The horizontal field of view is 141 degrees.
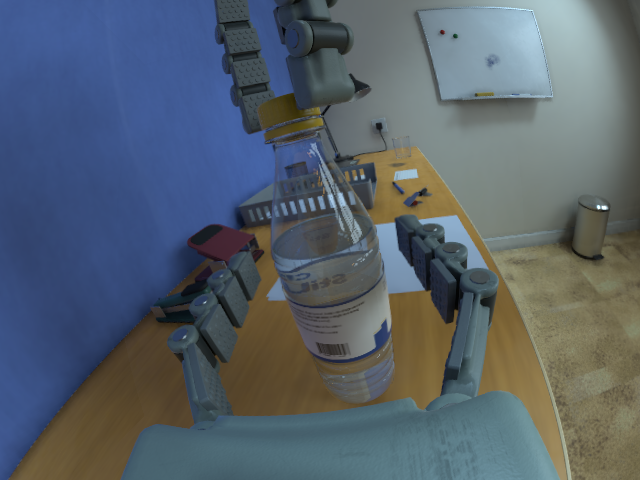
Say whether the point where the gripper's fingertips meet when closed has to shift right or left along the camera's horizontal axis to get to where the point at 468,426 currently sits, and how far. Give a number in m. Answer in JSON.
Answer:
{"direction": "right", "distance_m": 0.021}

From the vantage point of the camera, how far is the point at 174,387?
22.5cm

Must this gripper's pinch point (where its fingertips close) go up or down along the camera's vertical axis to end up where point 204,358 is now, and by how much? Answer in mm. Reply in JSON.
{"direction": "down", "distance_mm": 35}

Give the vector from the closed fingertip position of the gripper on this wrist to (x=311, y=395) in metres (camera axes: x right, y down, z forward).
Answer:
(-0.010, 0.124, 0.048)

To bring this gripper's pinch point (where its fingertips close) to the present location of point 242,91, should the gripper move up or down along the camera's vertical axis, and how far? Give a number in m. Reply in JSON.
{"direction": "up", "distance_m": 0.102}

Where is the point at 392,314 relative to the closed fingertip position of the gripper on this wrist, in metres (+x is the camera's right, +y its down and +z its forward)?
(0.075, 0.070, 0.116)

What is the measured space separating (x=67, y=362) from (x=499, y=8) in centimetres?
212.2

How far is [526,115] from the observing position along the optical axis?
1.063m

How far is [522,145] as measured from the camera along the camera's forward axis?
1.153 metres

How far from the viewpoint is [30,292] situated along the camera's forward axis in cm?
18.6

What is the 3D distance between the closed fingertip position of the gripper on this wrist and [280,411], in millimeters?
145

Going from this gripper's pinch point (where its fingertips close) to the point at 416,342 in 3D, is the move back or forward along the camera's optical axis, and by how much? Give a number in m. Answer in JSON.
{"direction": "forward", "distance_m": 0.071}

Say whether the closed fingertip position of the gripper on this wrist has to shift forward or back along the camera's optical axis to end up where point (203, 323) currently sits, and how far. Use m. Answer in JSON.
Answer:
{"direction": "back", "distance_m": 0.051}

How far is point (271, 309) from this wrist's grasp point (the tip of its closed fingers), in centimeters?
20.7

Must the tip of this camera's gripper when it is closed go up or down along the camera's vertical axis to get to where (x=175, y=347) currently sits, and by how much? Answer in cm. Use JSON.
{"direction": "down", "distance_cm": 3.2}

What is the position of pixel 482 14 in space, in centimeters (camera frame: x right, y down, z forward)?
(91.4, -126.9, 85.6)

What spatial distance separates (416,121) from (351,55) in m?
0.533

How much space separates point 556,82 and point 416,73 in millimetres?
934

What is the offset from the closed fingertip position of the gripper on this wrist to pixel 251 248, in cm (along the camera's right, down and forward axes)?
(-13.4, 0.6, 33.8)

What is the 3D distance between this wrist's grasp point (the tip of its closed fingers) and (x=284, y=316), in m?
0.186
